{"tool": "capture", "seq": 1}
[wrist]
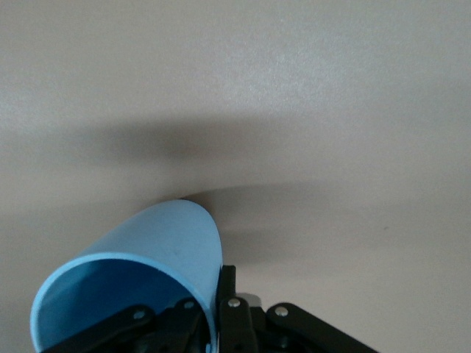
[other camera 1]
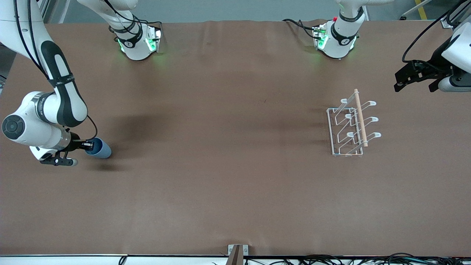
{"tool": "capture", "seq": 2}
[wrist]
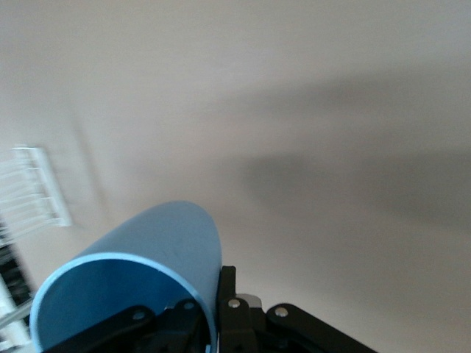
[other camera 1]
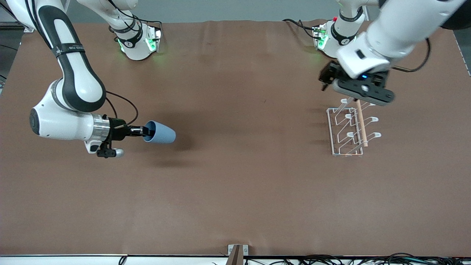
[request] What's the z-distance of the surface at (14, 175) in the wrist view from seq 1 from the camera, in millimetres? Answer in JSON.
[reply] {"value_mm": 209}
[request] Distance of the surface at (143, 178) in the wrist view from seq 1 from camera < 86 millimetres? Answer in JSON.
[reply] {"value": false}
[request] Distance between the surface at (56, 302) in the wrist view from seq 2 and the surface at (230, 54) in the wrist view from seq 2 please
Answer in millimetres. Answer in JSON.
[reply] {"value_mm": 288}
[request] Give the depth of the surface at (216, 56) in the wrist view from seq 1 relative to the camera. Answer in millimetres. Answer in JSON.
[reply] {"value_mm": 188}
